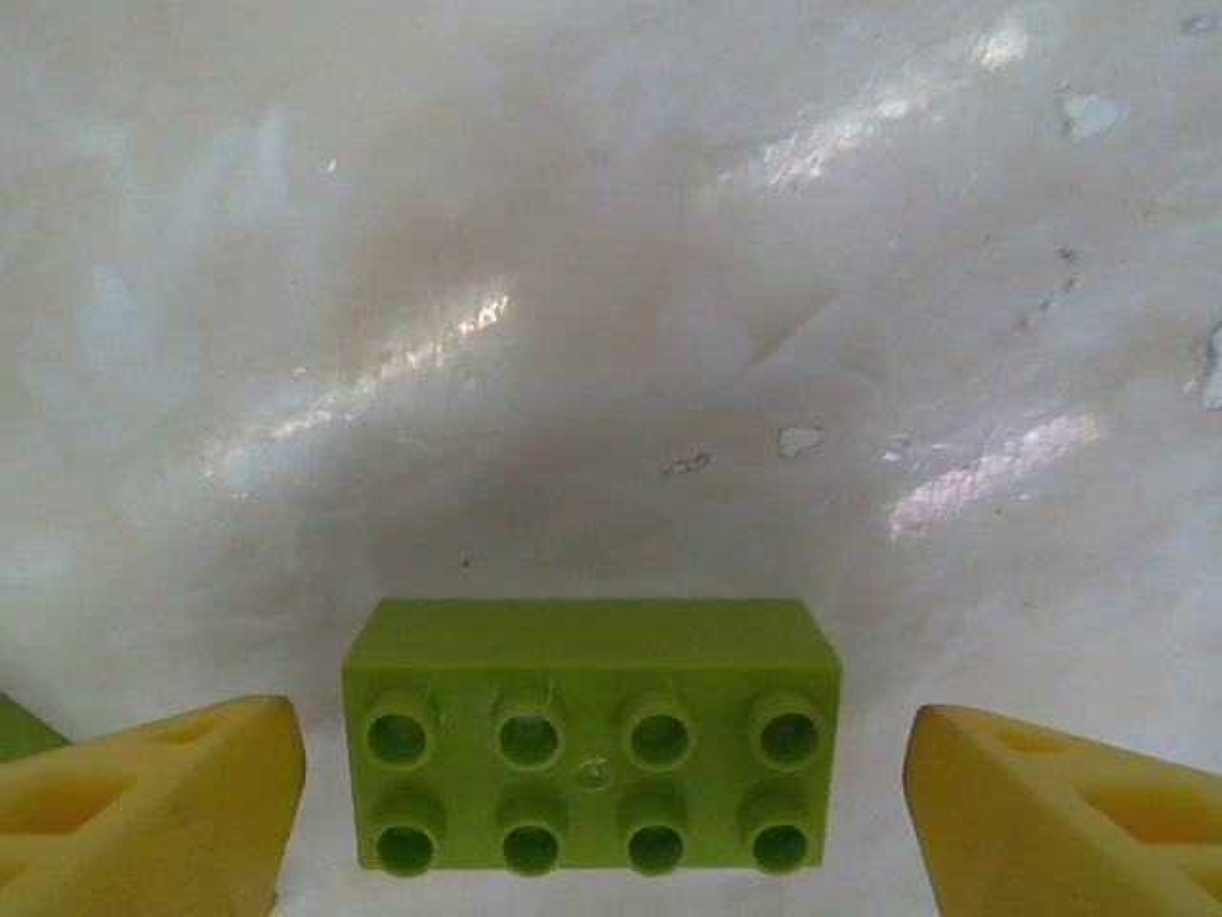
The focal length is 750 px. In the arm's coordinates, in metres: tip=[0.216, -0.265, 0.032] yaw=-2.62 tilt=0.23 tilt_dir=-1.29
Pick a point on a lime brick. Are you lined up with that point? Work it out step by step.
Lime brick: at (592, 660)
Going straight down, the gripper lands at: (603, 728)
Gap right in the picture: about -0.002 m
Gap up in the picture: about 0.009 m
Picture right, in the arm's axes = (cos(yaw), sin(yaw)) = (cos(-2.62), sin(-2.62)) = (-0.867, -0.498)
Picture up, in the arm's axes = (-sin(yaw), cos(yaw)) = (0.498, -0.867)
Move = gap right * picture right + gap up * picture up = -0.002 * (-0.867, -0.498) + 0.009 * (0.498, -0.867) = (0.006, -0.007) m
Goal = tip + move = (0.216, -0.265) + (0.006, -0.007) = (0.222, -0.272) m
Length of the move = sqrt(0.006^2 + (-0.007)^2) = 0.009 m
Lined up (within 0.02 m)? 0.009 < 0.02, so yes
